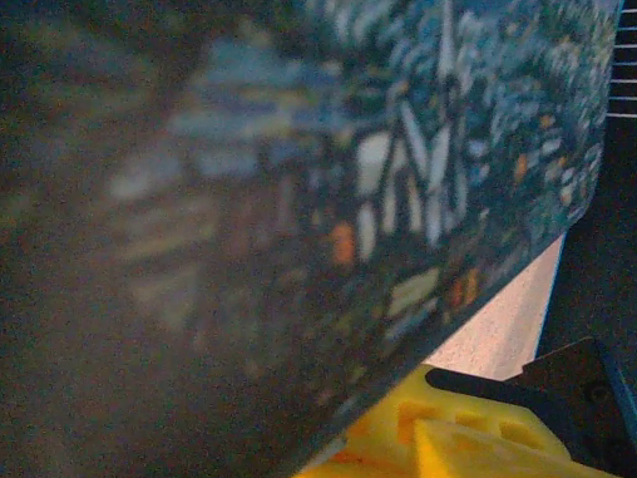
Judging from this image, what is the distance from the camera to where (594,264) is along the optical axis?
1.903ft

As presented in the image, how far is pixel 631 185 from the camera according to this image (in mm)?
559

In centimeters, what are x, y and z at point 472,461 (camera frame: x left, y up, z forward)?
(-2.3, -3.3, 7.1)

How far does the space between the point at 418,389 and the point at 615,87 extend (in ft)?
1.947

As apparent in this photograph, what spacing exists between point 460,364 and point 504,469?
11.41 inches

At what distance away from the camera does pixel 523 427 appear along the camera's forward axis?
108 millimetres

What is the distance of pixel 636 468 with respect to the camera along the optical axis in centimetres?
11.4

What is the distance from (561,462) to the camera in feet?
0.231

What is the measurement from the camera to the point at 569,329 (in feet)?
1.952

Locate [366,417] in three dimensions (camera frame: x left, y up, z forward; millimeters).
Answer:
(-10, -37, 99)

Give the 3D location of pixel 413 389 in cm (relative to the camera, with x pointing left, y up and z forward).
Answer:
(-2.1, -3.3, 10.6)

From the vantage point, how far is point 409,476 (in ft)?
0.305

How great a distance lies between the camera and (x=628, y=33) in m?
0.561

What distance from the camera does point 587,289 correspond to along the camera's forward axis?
1.917 ft
